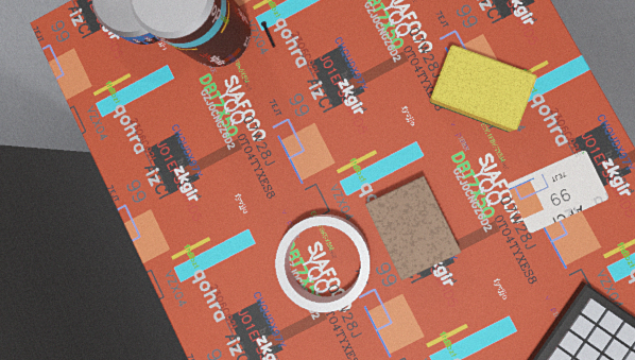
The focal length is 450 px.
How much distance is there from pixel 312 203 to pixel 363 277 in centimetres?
9.2

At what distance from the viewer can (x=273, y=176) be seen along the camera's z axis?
1.583 ft

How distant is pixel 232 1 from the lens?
16.87 inches

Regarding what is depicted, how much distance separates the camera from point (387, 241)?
1.460 ft

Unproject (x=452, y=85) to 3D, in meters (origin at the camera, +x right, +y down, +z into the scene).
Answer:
(0.132, -0.092, 0.426)

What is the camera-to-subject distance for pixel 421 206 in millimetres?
440

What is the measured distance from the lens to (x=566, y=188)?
1.431ft

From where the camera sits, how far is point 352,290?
1.466ft

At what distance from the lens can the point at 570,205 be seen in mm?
436

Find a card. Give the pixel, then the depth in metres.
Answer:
(558,191), 0.438 metres

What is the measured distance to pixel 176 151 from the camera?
498 mm

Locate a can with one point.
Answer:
(189, 10)

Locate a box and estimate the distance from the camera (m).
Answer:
(412, 227), 0.441 m

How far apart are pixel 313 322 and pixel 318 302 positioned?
3.5cm

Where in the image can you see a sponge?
(482,89)

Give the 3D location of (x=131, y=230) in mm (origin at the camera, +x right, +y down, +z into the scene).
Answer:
(-197, 54, 507)
